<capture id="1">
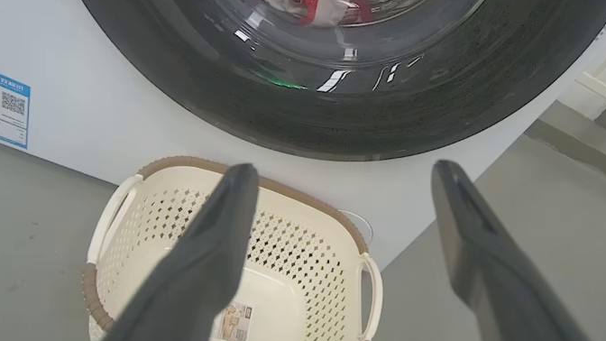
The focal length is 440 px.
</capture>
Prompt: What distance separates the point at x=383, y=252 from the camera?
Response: 25.7 inches

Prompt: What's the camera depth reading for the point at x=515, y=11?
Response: 14.1 inches

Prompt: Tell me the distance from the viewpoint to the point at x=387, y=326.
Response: 26.4 inches

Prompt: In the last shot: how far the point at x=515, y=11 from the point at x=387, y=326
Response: 19.3 inches

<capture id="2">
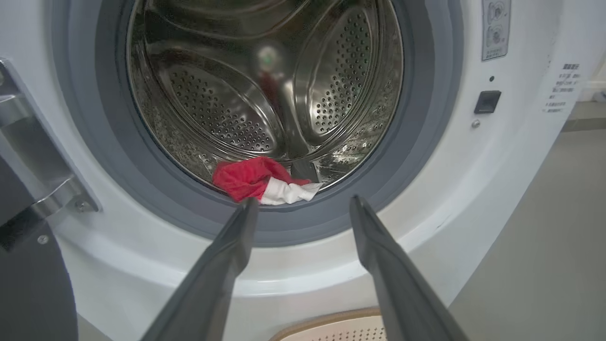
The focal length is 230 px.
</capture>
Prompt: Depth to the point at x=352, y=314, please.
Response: 14.7 inches

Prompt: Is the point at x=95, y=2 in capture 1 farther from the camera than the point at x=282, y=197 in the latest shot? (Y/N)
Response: Y

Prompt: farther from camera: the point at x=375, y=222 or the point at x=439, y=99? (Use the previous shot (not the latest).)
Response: the point at x=375, y=222

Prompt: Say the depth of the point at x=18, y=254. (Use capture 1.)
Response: 20.8 inches

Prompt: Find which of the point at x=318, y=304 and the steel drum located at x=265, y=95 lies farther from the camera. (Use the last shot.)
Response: the steel drum located at x=265, y=95

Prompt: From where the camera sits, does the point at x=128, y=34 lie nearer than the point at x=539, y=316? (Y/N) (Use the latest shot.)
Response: Y

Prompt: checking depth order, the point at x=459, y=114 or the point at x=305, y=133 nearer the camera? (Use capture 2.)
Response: the point at x=459, y=114

